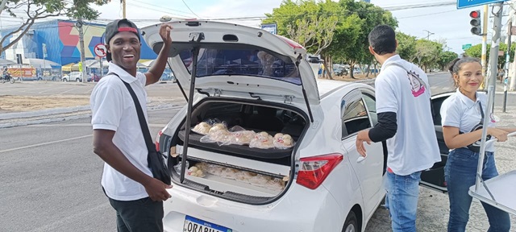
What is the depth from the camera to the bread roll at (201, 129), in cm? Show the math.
Opposite edges: (194, 126), (207, 133)
Physical span across the view ≈ 13.5 cm
Span in the image = √((207 − 194)² + (133 − 126)²) = 15 px
Focal length ≈ 320 px
Distance = focal length × physical span ÷ span in the image = 320 × 13.5 ÷ 15 = 288.0 cm
